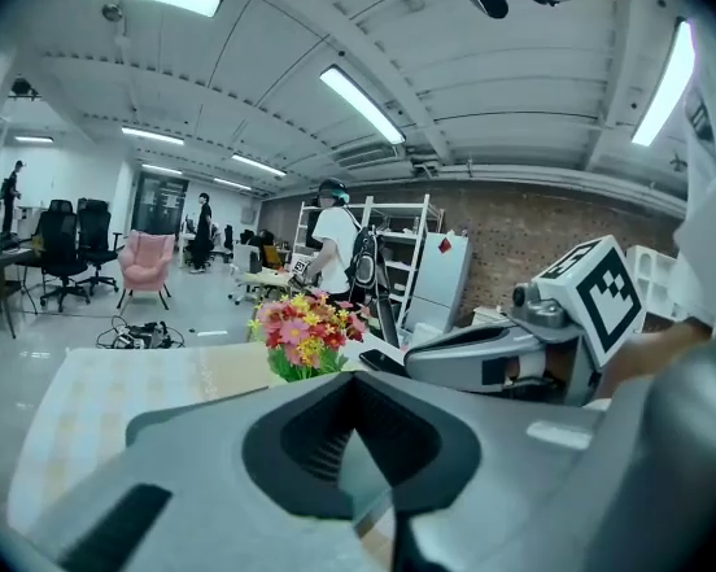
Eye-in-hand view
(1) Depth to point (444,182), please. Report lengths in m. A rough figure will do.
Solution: 2.83 m.
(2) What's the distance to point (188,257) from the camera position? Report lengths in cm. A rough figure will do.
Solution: 396 cm.
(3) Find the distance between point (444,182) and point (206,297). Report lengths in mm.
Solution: 4097 mm.
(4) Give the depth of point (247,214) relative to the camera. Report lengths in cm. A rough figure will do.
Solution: 499 cm.
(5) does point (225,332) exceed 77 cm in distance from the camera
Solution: Yes.
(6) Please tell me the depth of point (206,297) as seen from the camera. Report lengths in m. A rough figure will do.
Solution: 2.44 m.
